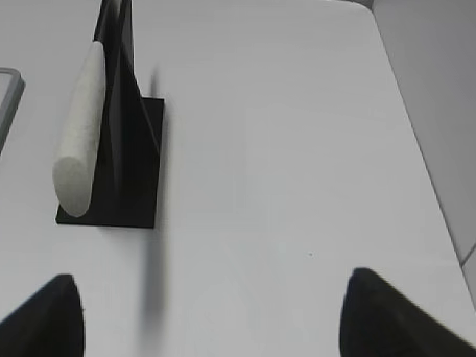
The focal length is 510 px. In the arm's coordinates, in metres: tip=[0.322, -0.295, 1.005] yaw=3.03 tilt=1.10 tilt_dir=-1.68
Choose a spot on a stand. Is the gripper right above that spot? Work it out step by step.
Stand: pixel (131, 174)
Spot straight below the gripper: below the image
Gap right in the image: about -0.067 m
Gap up in the image: about 0.241 m
Image right, in the arm's axes = (cos(yaw), sin(yaw)) = (cos(3.03), sin(3.03)) = (-0.994, 0.111)
Image up, in the arm's axes = (-sin(yaw), cos(yaw)) = (-0.111, -0.994)
Move = gap right * image right + gap up * image up = -0.067 * (-0.994, 0.111) + 0.241 * (-0.111, -0.994) = (0.040, -0.247) m
Target = tip + move = (0.322, -0.295) + (0.040, -0.247) = (0.362, -0.542) m
Distance to move = sqrt(0.040^2 + (-0.247)^2) = 0.250 m
Lined up (within 0.02 m)? 0.250 >= 0.02, so no
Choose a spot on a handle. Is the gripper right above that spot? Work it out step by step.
Handle: pixel (85, 143)
Spot straight below the gripper: below the image
Gap right in the image: about -0.066 m
Gap up in the image: about 0.137 m
Image right, in the arm's axes = (cos(yaw), sin(yaw)) = (cos(3.03), sin(3.03)) = (-0.994, 0.111)
Image up, in the arm's axes = (-sin(yaw), cos(yaw)) = (-0.111, -0.994)
Move = gap right * image right + gap up * image up = -0.066 * (-0.994, 0.111) + 0.137 * (-0.111, -0.994) = (0.050, -0.144) m
Target = tip + move = (0.322, -0.295) + (0.050, -0.144) = (0.372, -0.439) m
Distance to move = sqrt(0.050^2 + (-0.144)^2) = 0.152 m
Lined up (within 0.02 m)? 0.152 >= 0.02, so no
